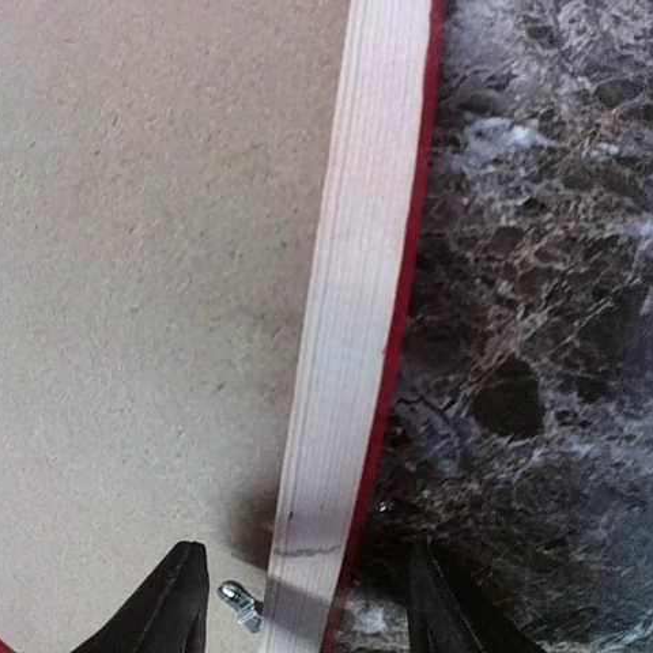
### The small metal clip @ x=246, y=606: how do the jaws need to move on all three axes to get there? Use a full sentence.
The gripper-frame move from the fingertips to the small metal clip @ x=246, y=606 is 1.6 cm to the left, 2.7 cm down and 0.4 cm forward.

